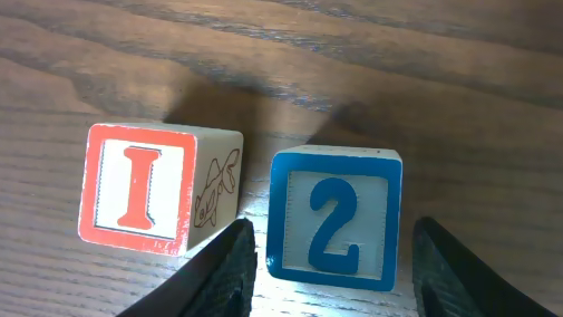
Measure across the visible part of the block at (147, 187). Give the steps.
Real size ≈ 4.1 cm
Edges: (84, 180), (238, 197)
Size in the image = √((238 − 84)² + (197 − 180)²) = 155 px
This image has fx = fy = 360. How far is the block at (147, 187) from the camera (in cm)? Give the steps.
Depth = focal length × real size ÷ size in the image = 360 × 4.1 ÷ 155 = 9.5 cm
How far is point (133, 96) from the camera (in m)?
0.12
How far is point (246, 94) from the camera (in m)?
0.12
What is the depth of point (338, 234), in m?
0.08
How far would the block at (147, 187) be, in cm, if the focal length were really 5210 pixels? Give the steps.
Depth = focal length × real size ÷ size in the image = 5210 × 4.1 ÷ 155 = 137.8 cm
